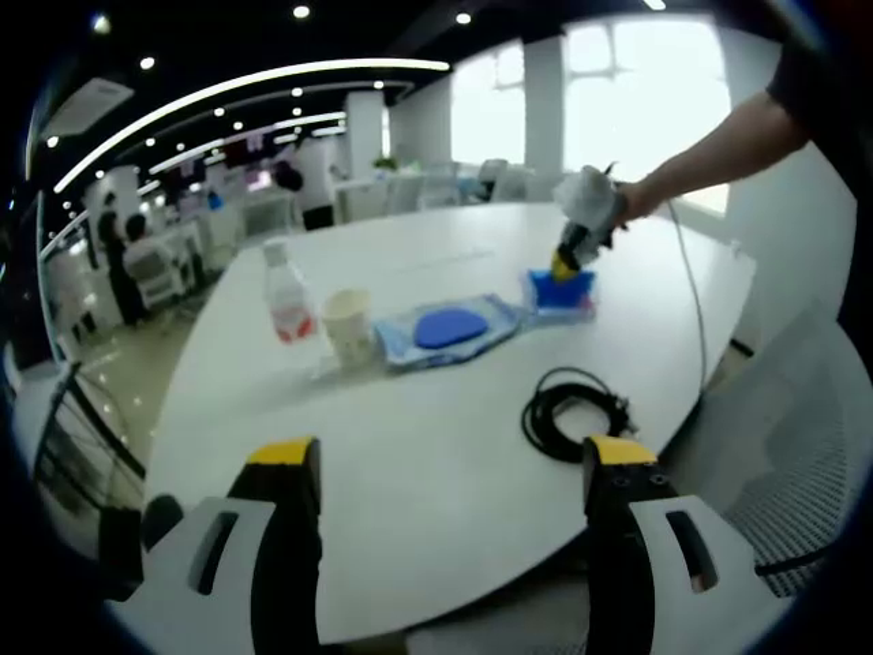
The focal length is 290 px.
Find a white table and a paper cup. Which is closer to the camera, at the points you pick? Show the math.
White table: at (409, 422), depth ≈ 28.7 cm
Paper cup: at (347, 326), depth ≈ 32.0 cm
Comparison: 28.7 < 32.0
Closer: white table
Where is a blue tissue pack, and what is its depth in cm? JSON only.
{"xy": [559, 291], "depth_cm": 44.5}
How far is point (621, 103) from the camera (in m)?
1.706
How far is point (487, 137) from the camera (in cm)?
346.0
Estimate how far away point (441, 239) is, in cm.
83.1
